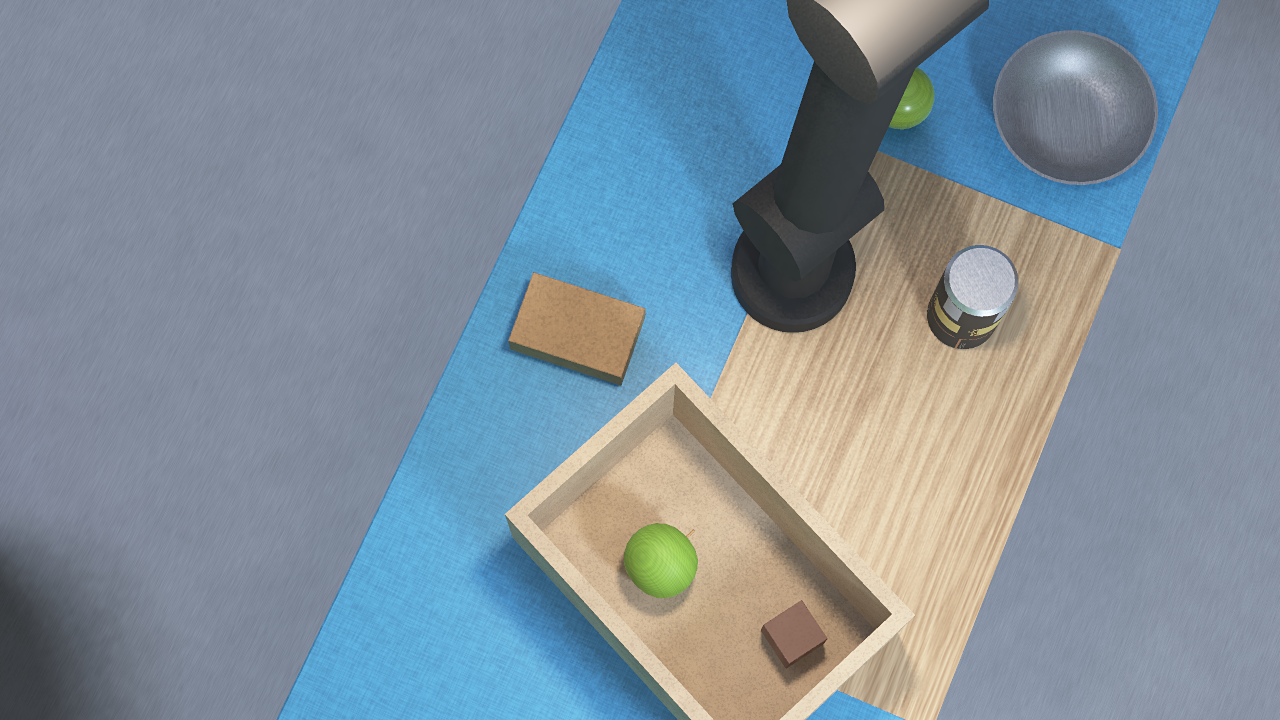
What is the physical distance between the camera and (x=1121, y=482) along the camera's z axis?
2774 millimetres

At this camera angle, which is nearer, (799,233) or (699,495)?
(799,233)

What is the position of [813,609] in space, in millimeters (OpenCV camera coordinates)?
(157, 226, 1900)

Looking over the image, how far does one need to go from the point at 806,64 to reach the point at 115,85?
4.102ft

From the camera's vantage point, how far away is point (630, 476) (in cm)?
193.1

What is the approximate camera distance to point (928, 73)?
6.679ft

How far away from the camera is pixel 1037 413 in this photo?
6.396 ft

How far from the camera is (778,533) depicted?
1918mm

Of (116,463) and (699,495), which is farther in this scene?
(116,463)

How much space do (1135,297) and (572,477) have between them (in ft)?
4.149

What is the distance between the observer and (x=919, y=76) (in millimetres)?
1977

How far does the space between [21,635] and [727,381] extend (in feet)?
3.988

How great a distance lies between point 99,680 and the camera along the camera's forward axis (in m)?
2.706

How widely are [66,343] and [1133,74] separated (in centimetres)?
150.6

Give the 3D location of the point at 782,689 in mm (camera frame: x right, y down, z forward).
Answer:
(128, 295, 1882)

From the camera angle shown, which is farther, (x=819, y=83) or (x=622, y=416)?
(x=622, y=416)

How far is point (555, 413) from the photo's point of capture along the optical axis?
76.78 inches
